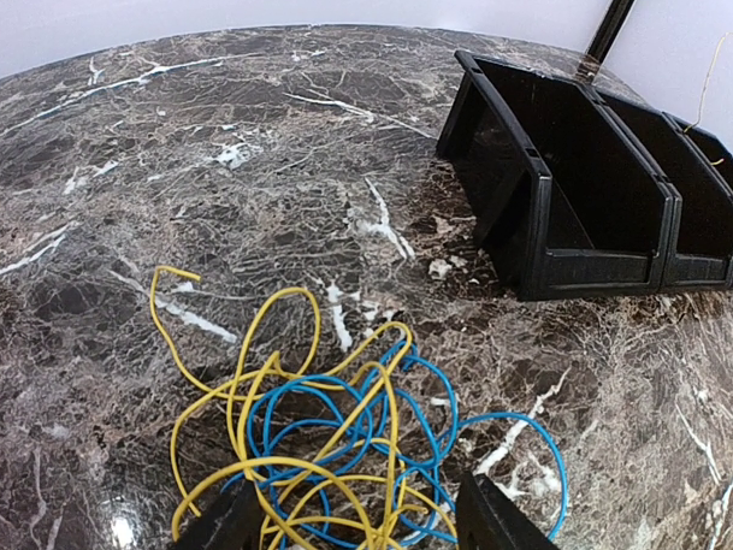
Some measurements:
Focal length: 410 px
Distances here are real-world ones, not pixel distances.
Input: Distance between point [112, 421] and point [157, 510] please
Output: Estimated: 45 millimetres.
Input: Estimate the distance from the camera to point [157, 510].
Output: I'd estimate 137 millimetres.
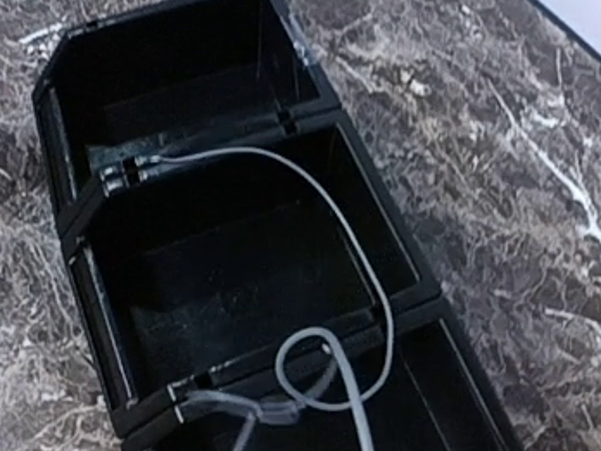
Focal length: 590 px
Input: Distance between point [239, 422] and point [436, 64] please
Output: Estimated: 308 millimetres.
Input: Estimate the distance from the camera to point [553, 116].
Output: I'd estimate 439 millimetres.
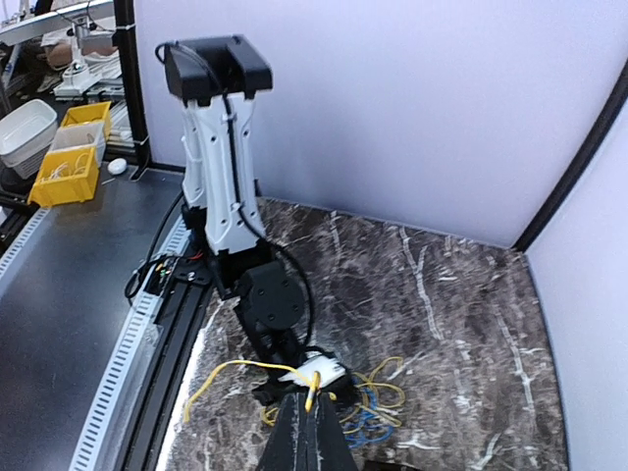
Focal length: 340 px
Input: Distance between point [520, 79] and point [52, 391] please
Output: Estimated: 988 millimetres.
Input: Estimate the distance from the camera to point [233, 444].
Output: I'd estimate 406 millimetres.
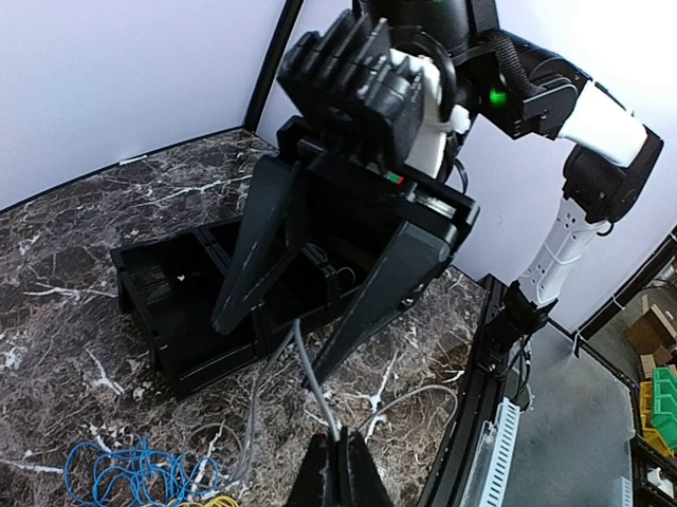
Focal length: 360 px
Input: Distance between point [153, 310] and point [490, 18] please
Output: Estimated: 449 millimetres.
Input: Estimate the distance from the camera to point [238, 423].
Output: I'd estimate 360 millimetres.
